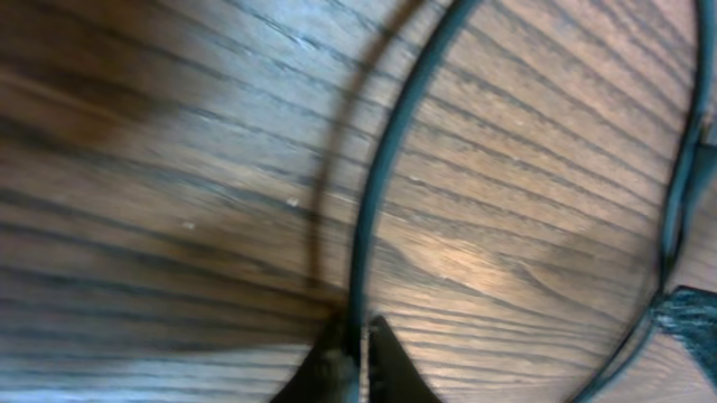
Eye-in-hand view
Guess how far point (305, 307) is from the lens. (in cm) 8.7 centimeters
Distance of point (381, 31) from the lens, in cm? 6.6 centimeters
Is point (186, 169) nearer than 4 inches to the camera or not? Yep
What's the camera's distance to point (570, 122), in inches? 4.0 inches
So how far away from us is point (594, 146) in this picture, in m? 0.112 meters
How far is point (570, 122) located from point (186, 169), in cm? 9.9 centimeters
